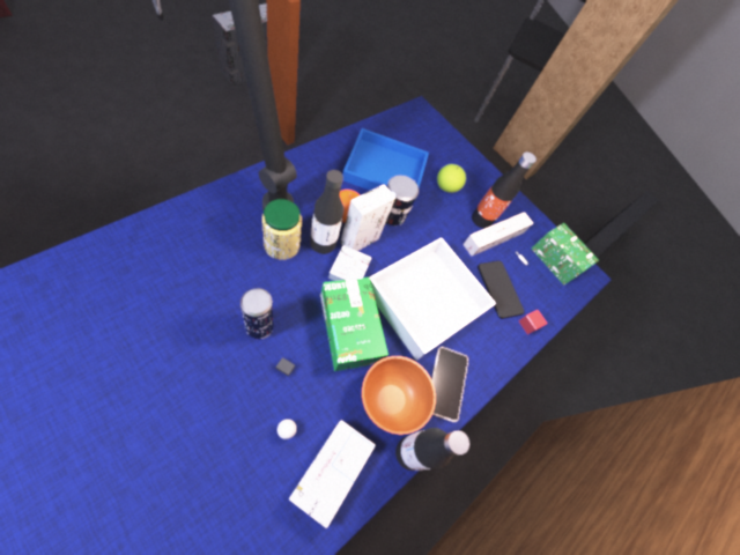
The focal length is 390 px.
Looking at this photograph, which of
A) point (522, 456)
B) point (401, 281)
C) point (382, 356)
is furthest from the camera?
point (522, 456)

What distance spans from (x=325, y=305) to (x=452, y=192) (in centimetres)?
49.0

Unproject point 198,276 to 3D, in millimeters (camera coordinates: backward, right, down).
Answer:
(-816, -359, -1)

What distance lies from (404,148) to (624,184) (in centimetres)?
202.7

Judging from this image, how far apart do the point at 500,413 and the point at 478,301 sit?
0.895 m

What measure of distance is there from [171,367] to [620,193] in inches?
102.63

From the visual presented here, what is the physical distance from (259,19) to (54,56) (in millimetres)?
2140

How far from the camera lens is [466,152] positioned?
1.158 metres

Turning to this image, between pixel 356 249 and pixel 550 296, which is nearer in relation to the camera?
pixel 356 249

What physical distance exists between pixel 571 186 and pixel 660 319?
0.872m

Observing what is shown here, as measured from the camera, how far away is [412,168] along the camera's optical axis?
1079 mm

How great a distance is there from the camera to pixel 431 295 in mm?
905

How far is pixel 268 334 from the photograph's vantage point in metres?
0.780

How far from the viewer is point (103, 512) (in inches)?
24.02

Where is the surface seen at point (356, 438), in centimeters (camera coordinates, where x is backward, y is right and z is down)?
(-69.7, -2.4, 28.8)

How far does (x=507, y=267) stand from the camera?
3.250 ft

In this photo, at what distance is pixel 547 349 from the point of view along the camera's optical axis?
1.777 m

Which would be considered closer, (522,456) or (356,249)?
(356,249)

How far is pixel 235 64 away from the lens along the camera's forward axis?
6.709 ft

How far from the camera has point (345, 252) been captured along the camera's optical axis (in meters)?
0.882

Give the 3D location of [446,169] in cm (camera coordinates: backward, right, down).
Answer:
(-102.0, 20.1, -28.3)

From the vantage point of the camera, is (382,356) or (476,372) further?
(476,372)

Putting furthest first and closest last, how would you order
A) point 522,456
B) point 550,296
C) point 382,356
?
point 522,456 → point 550,296 → point 382,356
